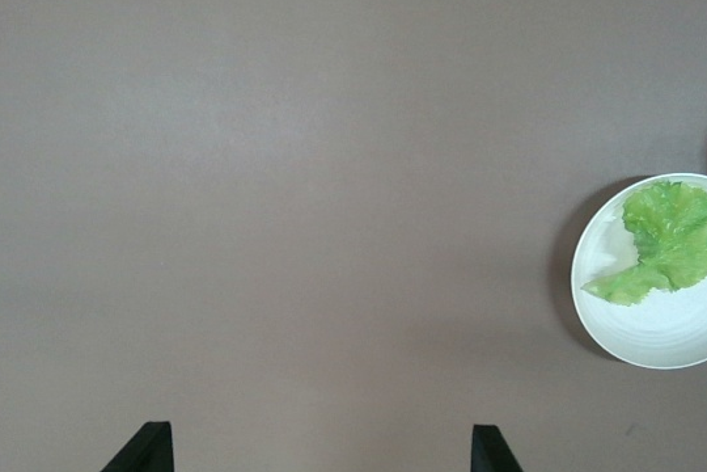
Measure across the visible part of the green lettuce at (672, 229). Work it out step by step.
True size ≈ 14.4 cm
Opposite edges: (636, 303), (694, 186)
Size in the image = sqrt((694 - 636)^2 + (303 - 186)^2) = 131 px
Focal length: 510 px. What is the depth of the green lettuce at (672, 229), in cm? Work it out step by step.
Depth = focal length * true size / size in the image = 510 * 14.4 / 131 = 56.1 cm
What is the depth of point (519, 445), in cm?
63.9
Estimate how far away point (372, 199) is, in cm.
60.2
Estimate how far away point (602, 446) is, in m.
0.633
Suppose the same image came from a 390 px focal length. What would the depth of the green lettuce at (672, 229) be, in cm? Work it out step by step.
Depth = focal length * true size / size in the image = 390 * 14.4 / 131 = 42.9 cm
